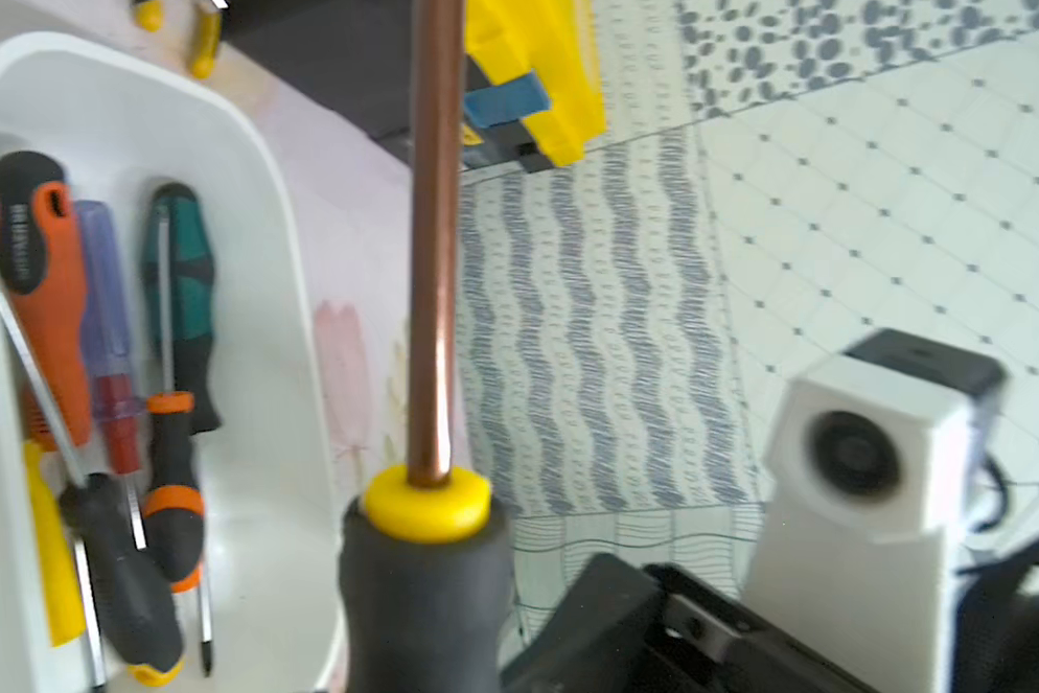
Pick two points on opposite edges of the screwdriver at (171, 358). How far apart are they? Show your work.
Physical size ≈ 16.8 cm
Endpoints: (166, 185), (179, 590)
Apparent size = √((179 - 166)² + (590 - 185)²) = 405 px
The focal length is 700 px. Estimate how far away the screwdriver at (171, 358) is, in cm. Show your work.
Distance from the camera = focal length · physical size / apparent size = 700 · 16.8 / 405 = 29.0 cm
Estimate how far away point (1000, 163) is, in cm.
60.9
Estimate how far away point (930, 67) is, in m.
0.629
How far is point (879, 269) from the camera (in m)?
0.647
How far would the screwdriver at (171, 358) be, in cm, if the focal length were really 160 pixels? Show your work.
Distance from the camera = focal length · physical size / apparent size = 160 · 16.8 / 405 = 6.6 cm
